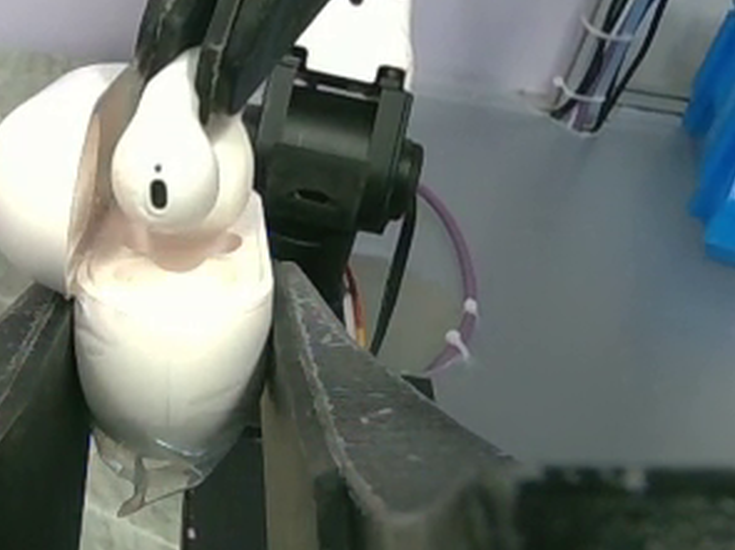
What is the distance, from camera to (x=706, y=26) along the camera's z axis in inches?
32.25

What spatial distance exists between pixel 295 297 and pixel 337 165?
0.320 metres

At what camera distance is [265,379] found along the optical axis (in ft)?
0.390

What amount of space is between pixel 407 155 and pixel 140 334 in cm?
36.1

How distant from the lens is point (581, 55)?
2.534 feet

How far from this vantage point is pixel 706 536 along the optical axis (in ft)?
0.121

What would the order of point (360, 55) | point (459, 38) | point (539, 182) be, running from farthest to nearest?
point (459, 38), point (539, 182), point (360, 55)

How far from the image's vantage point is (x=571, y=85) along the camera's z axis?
2.587 ft

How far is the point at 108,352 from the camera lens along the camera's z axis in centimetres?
10.8

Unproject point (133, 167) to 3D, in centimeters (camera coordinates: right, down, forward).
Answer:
(-2.6, -1.2, 10.8)

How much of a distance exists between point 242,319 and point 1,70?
2.035ft

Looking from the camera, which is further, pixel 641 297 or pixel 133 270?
pixel 641 297

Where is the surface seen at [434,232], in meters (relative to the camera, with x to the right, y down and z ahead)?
(0.041, -0.028, 0.635)

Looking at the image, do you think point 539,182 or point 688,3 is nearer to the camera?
point 539,182

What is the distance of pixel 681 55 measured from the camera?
83.4 centimetres

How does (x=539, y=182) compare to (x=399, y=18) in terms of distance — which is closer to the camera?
(x=399, y=18)

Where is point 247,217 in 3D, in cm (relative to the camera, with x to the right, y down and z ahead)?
(-1.6, -0.7, 12.7)

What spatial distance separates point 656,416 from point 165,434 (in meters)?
0.487

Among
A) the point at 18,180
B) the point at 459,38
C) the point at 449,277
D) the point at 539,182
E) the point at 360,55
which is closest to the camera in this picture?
the point at 18,180

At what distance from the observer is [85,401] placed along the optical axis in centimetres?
11.5

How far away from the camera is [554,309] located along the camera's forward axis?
0.610m

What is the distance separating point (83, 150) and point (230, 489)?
0.361 metres

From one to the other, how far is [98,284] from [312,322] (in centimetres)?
2.5
